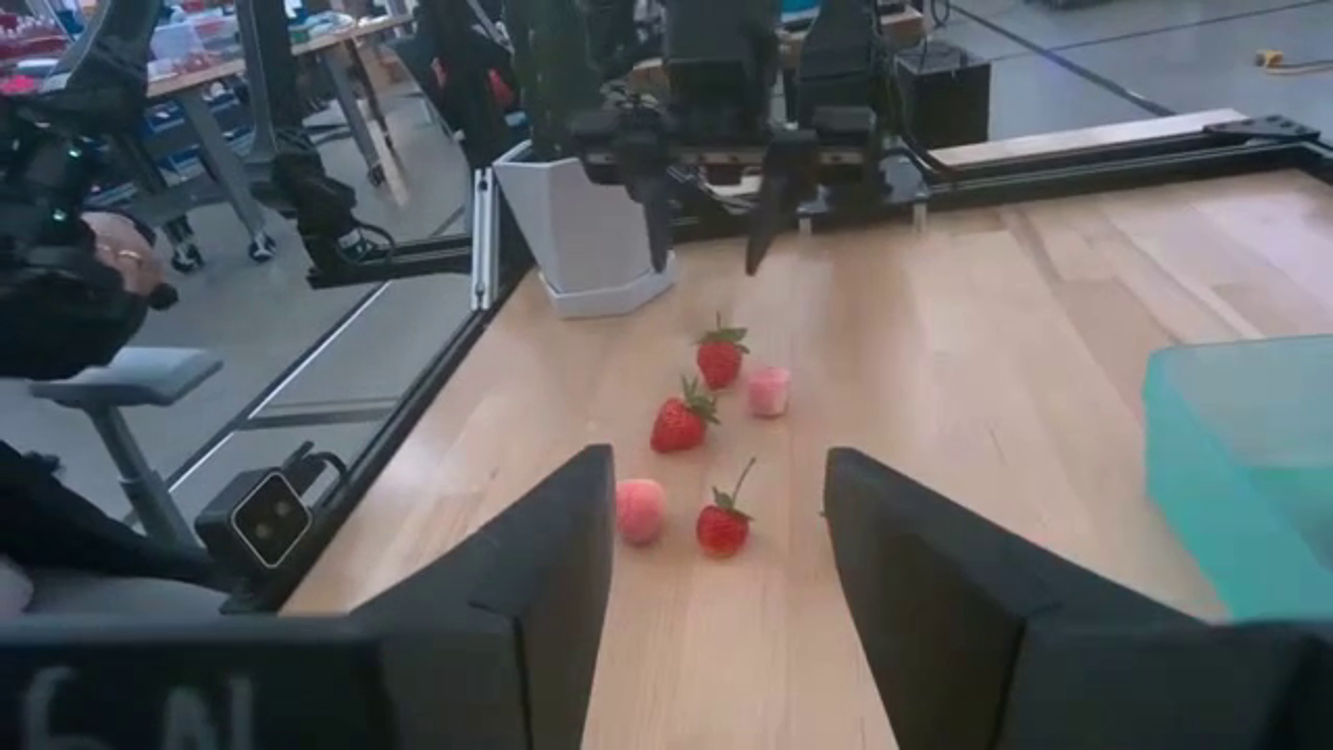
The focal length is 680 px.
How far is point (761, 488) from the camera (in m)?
0.39
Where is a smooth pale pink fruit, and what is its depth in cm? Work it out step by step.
Pixel: (640, 496)
Edge pixels: (640, 480), (640, 544)
Span in the image = 544 − 480 = 64 px
Physical span ≈ 3.4 cm
Depth = focal length × physical span ÷ span in the image = 680 × 3.4 ÷ 64 = 36.1 cm
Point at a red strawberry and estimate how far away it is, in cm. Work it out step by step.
Pixel: (688, 413)
Edge pixels: (661, 450), (703, 396)
Span in the image = √((703 − 661)² + (450 − 396)²) = 68 px
Physical span ≈ 4.3 cm
Depth = focal length × physical span ÷ span in the image = 680 × 4.3 ÷ 68 = 43.0 cm
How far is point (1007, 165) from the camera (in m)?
0.66
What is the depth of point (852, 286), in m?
0.56
